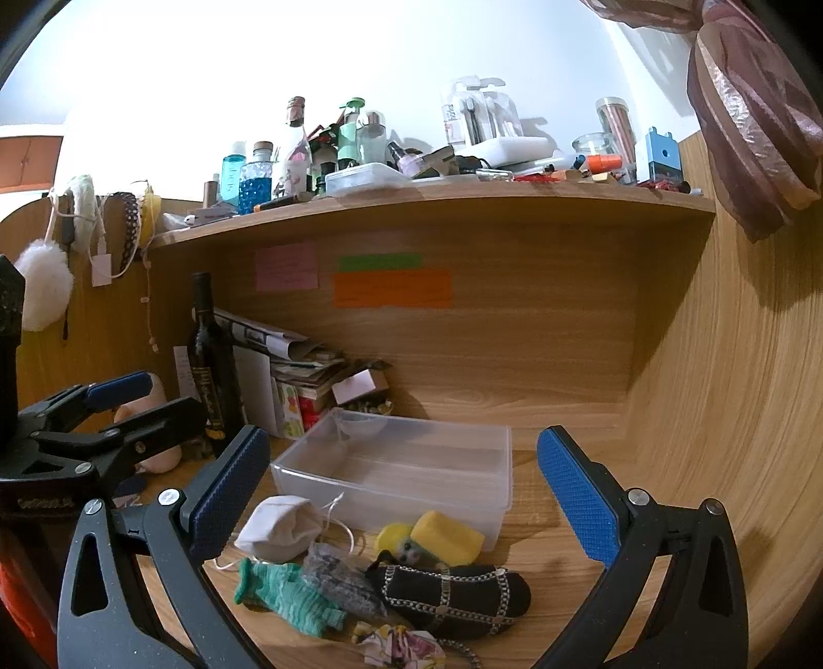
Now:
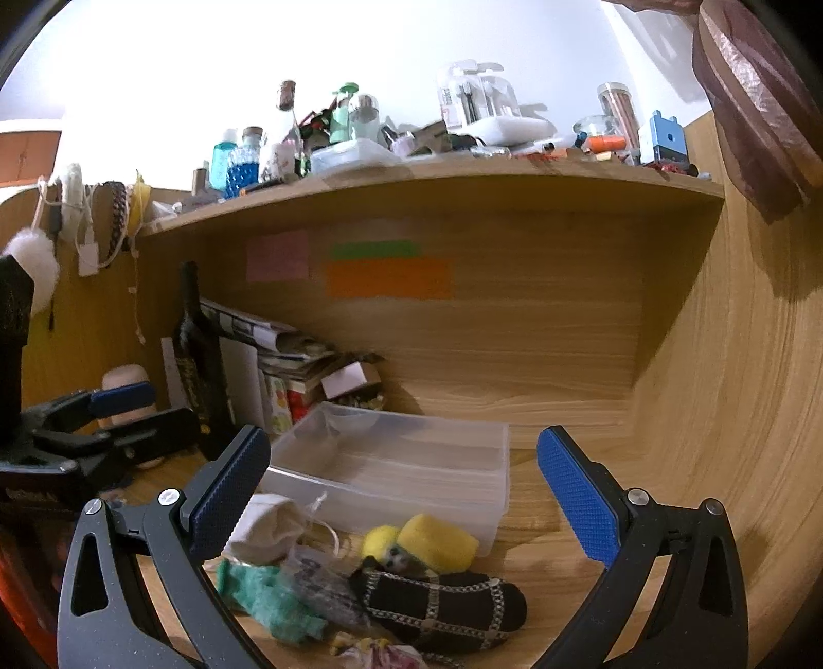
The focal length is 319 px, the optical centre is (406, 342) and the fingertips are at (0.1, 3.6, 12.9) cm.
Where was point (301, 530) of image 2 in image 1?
[319, 529]
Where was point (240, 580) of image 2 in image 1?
[262, 577]
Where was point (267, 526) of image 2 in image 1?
[287, 525]
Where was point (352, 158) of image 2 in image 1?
[365, 180]
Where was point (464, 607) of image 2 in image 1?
[473, 595]
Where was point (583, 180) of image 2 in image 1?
[580, 200]
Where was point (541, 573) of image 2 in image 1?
[543, 567]
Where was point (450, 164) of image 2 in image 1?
[457, 187]
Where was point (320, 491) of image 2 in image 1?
[337, 491]
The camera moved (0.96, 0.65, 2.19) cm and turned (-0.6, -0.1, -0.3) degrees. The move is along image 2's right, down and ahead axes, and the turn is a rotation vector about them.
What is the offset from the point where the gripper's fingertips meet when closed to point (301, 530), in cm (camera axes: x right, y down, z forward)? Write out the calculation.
In image 1: (319, 529)
Lens distortion: too large to triangulate
Estimated depth ~ 24.4 cm
Right of the camera ~ -9.7 cm
Down from the camera ~ 17.3 cm
From the fingertips = (right, down, depth) - fingertips = (-9.7, 17.3, 24.4) - (0.1, 3.6, 12.9) = (-9.8, 13.7, 11.5) cm
Is that point where the fingertips would close? no
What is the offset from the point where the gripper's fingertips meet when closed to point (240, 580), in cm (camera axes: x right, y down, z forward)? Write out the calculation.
In image 1: (262, 577)
Lens distortion: too large to triangulate
Estimated depth ~ 17.8 cm
Right of the camera ~ -13.6 cm
Down from the camera ~ 19.4 cm
From the fingertips = (right, down, depth) - fingertips = (-13.6, 19.4, 17.8) - (0.1, 3.6, 12.9) = (-13.7, 15.8, 4.9) cm
Is that point where the fingertips would close? no
